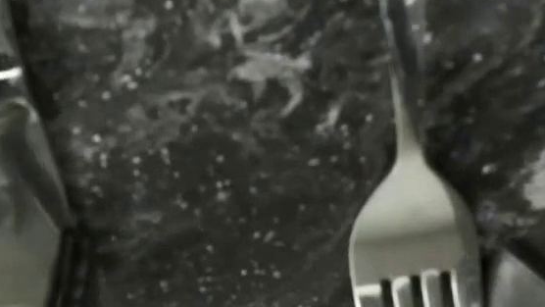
Operator: Is it more than 20 cm from the camera to point 249,201?
Robot: No
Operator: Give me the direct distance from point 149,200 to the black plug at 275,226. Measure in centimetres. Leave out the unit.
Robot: Can't see any black plug
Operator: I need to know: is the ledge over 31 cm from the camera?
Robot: Not visible
Operator: Point to the four-tined metal fork, then give the depth in centimetres.
Robot: 413,219, 15.4 cm
